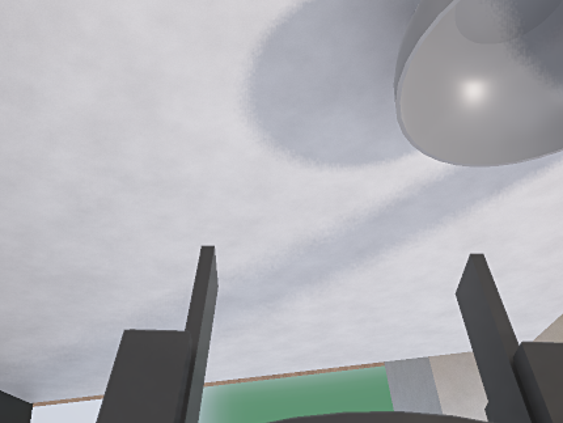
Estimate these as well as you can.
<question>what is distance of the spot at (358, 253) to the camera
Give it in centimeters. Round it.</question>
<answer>Around 66 cm.</answer>
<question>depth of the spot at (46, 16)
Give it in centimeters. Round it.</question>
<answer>Around 33 cm.</answer>
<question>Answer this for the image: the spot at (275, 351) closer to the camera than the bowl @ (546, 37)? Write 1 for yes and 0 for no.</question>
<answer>0</answer>
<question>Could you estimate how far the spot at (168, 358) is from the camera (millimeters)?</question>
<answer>Around 98 mm.</answer>
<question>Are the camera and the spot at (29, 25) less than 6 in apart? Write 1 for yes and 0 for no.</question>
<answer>0</answer>
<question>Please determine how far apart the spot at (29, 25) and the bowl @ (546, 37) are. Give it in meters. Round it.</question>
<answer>Around 0.36 m.</answer>
